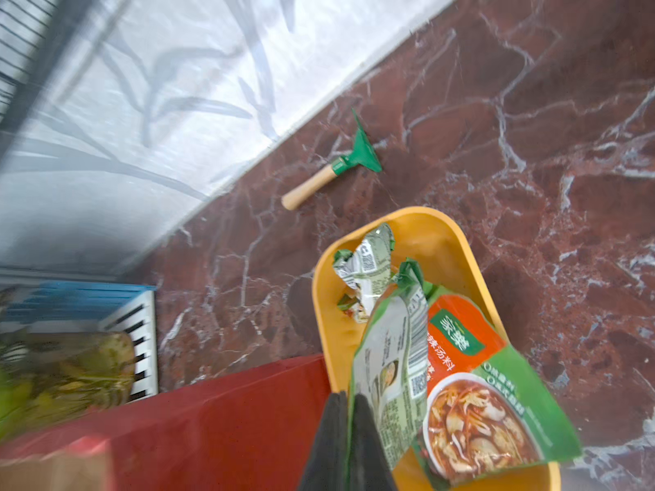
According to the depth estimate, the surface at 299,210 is 42.2 centimetres from the camera.
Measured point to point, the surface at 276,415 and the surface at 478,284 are 18.4 centimetres apart.
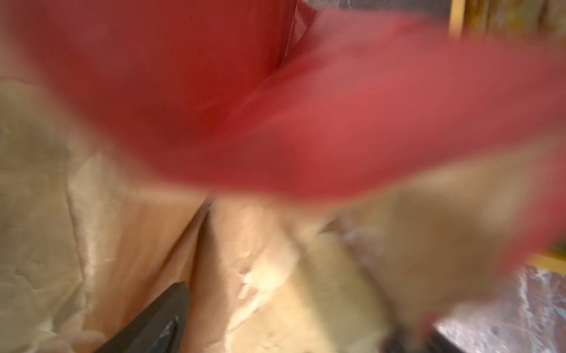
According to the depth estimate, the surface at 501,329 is 14.3 centimetres from the camera.
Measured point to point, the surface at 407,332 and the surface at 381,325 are 1.9 centimetres apart.
